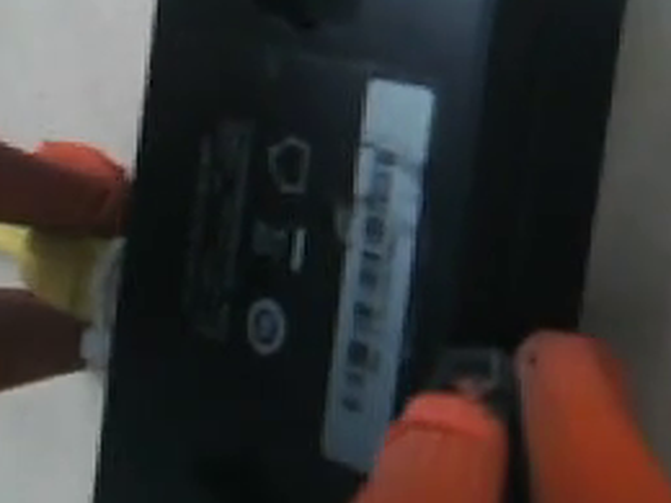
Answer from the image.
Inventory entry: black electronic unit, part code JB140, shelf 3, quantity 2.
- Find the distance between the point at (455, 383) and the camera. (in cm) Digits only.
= 10.6
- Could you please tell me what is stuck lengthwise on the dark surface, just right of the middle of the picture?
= A pale label with dark print
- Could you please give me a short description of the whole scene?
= A flat, black device or case with a pale label and several printed symbols fills the middle of a rather blurry view. Orange fingertips reach in from the left and the lower right, and something yellow is at the left edge. The background is a plain, light greyish surface.
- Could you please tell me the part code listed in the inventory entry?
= The part code listed is JB140.
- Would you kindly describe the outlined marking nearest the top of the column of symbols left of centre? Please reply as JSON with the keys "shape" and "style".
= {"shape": "pentagon", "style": "light outline"}
